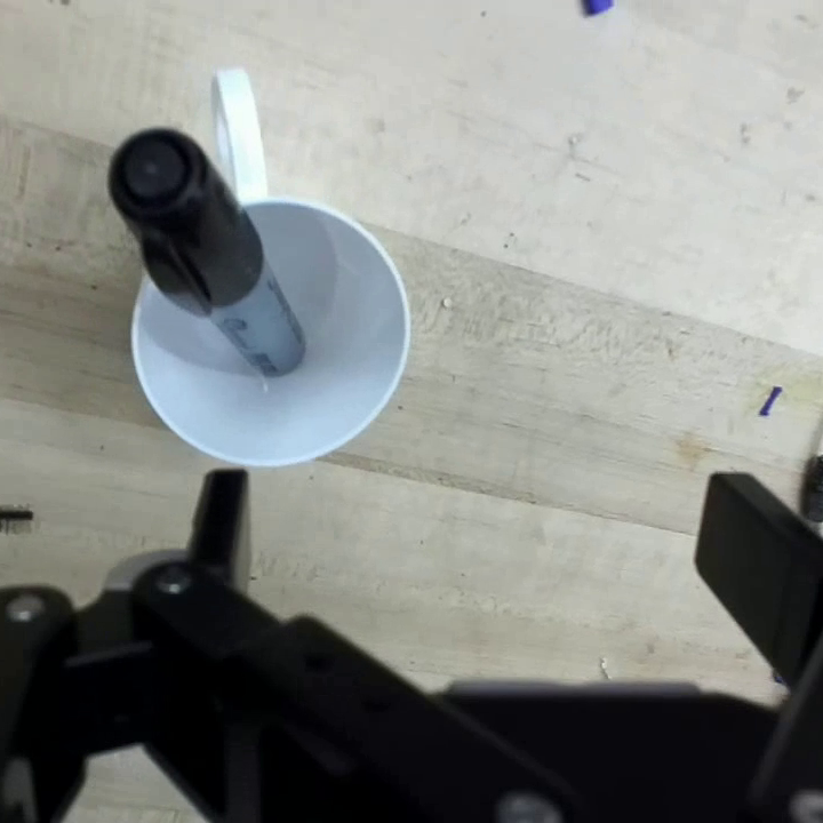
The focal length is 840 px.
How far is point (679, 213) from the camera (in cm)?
31.7
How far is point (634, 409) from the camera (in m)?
0.348
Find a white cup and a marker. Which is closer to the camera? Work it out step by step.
White cup: pixel (256, 421), depth ≈ 24.9 cm
Marker: pixel (185, 218), depth ≈ 15.4 cm
Comparison: 15.4 < 24.9
Closer: marker
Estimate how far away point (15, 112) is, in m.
0.260
